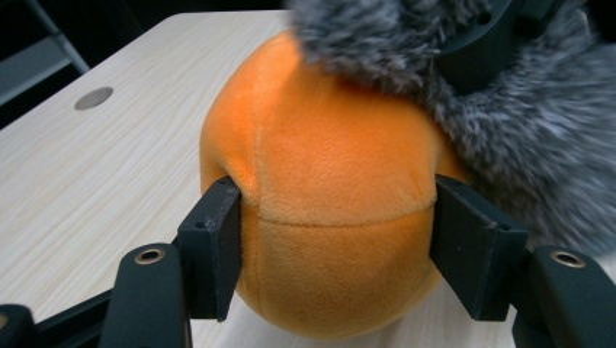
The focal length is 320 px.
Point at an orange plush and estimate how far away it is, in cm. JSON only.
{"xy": [331, 152], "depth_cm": 7.6}
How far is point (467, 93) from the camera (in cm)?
8.9
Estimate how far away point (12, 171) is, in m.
0.323
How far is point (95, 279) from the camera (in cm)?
21.5
